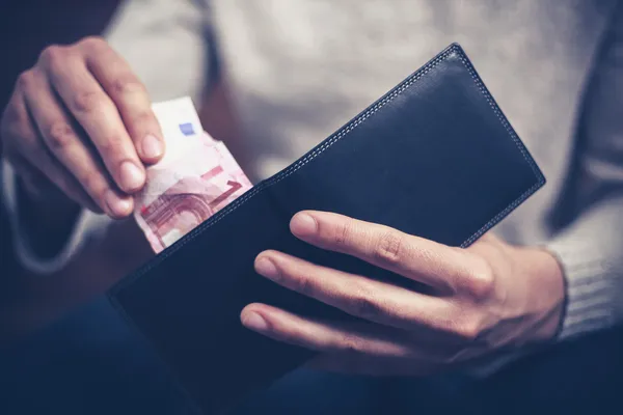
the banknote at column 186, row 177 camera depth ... 274 millimetres
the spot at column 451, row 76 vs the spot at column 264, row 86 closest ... the spot at column 451, row 76
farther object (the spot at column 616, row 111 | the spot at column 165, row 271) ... the spot at column 616, row 111
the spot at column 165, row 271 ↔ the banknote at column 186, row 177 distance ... 48 millimetres
